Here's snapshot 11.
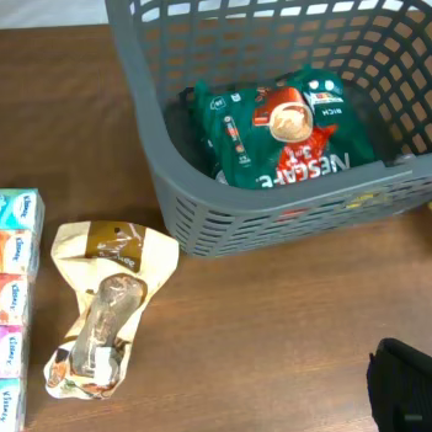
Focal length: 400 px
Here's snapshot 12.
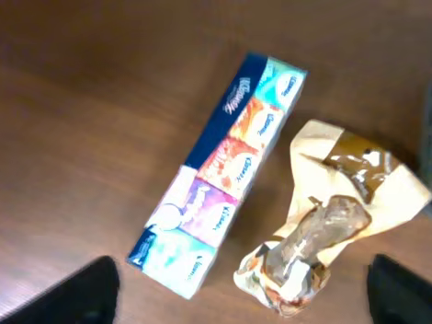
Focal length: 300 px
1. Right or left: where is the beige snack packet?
right
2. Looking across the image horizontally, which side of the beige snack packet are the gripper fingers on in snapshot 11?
right
